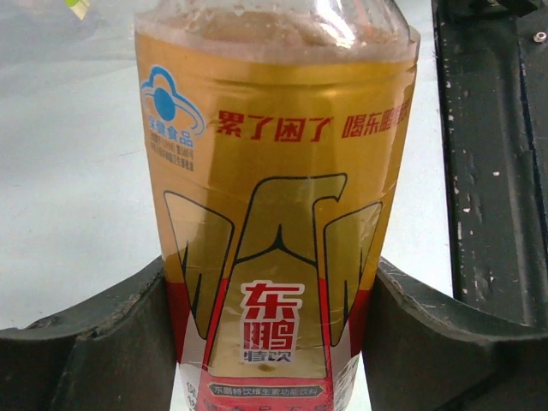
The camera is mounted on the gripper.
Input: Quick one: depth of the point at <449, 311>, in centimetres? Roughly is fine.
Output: 8
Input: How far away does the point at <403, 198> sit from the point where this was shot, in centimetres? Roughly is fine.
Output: 31
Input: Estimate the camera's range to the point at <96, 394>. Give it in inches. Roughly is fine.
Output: 3
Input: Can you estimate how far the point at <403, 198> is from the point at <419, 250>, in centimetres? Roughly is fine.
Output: 5
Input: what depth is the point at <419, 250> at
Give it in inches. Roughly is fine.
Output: 11
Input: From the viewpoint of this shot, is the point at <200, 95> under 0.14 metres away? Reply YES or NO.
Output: YES
